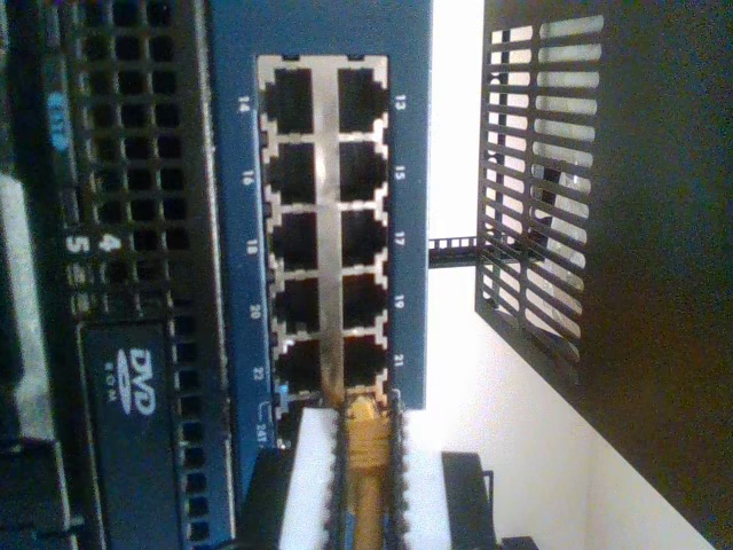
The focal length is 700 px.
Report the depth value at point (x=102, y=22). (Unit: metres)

0.118m

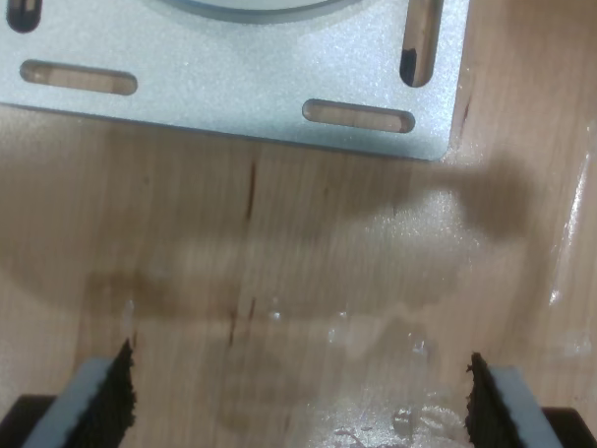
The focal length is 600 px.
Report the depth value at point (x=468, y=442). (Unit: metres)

0.175m

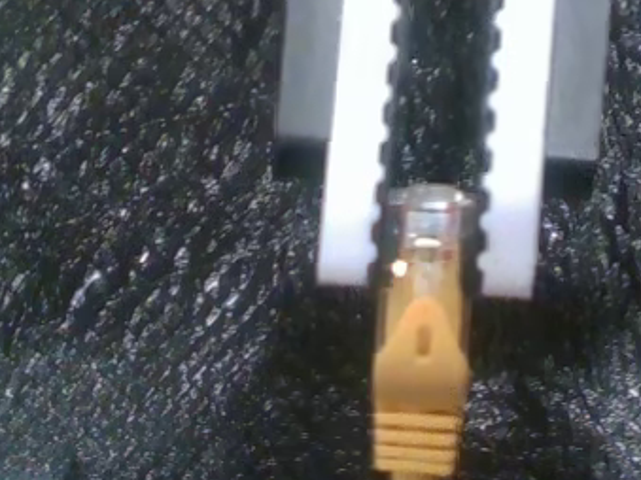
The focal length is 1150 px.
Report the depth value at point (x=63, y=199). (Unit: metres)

0.436m

